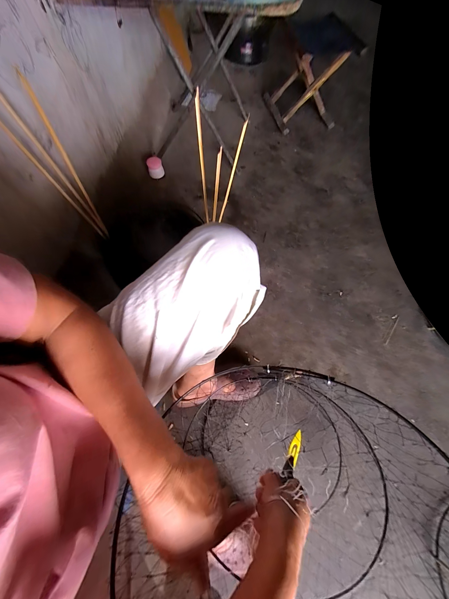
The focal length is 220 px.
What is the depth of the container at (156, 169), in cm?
92.8
